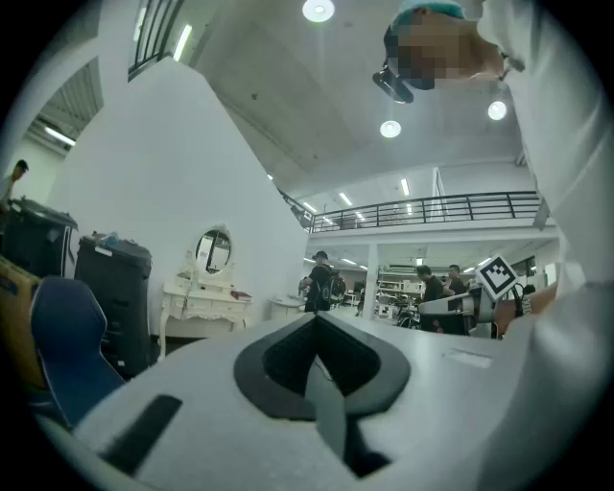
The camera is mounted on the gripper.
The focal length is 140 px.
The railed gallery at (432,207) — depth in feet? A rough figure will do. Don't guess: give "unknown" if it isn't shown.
11 feet

